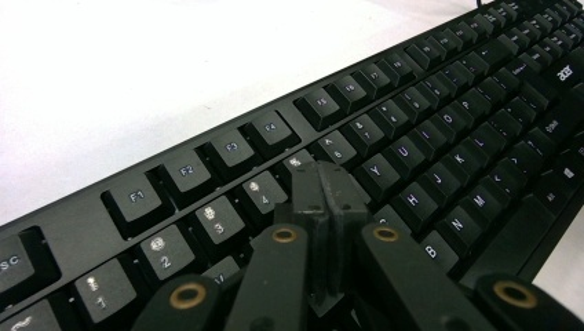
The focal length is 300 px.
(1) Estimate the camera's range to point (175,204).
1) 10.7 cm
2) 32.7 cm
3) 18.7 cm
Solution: 1
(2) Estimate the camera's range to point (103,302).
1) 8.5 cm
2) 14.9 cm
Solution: 1
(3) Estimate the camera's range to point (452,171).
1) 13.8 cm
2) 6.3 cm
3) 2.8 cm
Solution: 1
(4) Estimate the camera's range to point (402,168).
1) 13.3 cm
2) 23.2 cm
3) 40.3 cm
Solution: 1
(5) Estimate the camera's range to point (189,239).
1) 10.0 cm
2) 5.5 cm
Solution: 1
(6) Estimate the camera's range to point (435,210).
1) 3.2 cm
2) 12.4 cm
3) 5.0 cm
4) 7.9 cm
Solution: 2
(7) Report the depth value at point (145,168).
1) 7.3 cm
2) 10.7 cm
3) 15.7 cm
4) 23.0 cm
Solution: 2
